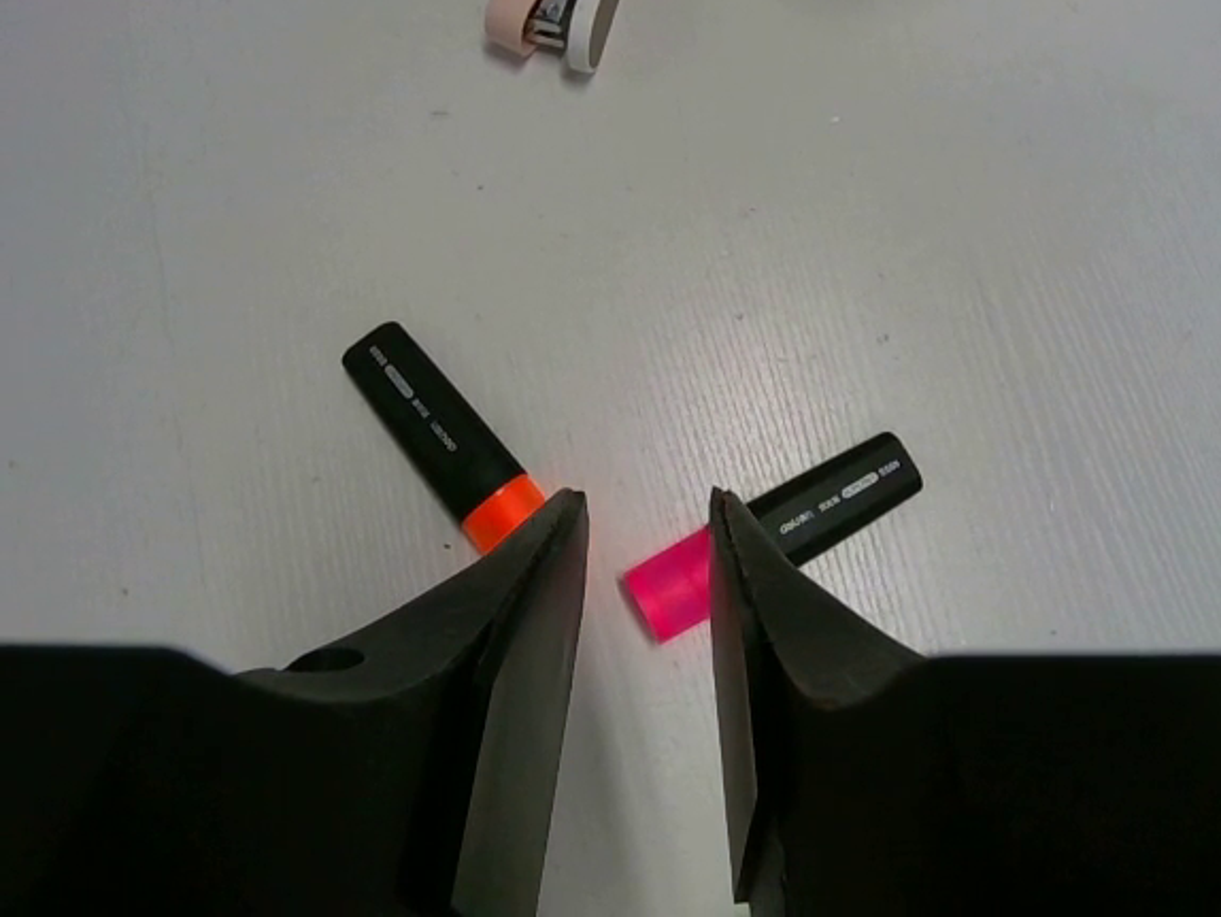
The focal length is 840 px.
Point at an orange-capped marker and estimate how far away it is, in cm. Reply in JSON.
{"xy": [475, 475], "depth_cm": 27.2}
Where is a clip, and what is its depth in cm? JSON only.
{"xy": [556, 1], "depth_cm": 30.8}
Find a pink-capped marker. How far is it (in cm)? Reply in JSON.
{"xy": [815, 511], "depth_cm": 27.7}
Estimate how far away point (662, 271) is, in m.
0.307
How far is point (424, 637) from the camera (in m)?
0.083
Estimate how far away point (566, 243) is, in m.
0.308
